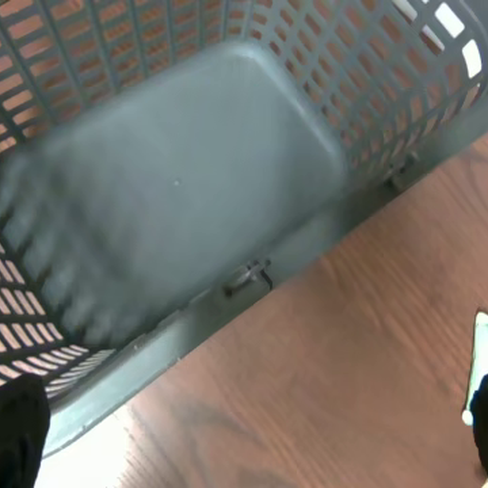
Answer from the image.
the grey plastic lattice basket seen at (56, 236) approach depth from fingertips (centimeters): 33
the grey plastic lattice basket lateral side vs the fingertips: left
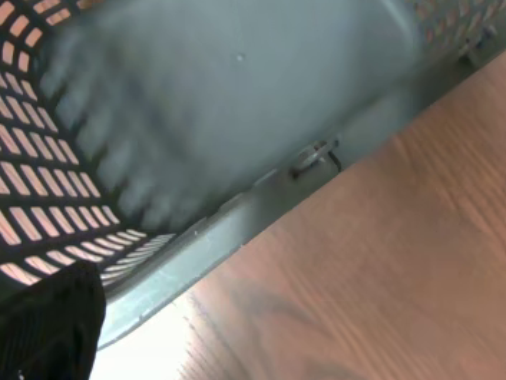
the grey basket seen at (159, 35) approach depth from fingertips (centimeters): 41
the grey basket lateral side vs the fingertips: left
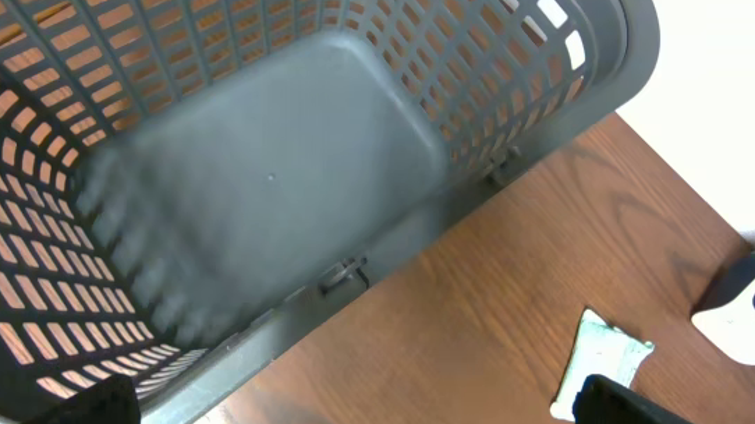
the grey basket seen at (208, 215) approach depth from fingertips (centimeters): 37
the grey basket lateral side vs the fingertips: left
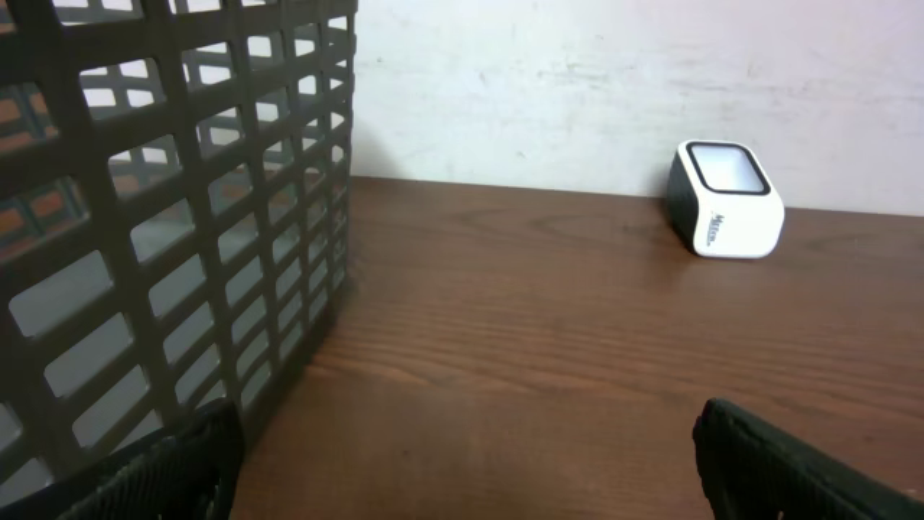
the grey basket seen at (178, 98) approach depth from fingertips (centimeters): 9
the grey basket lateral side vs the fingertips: left
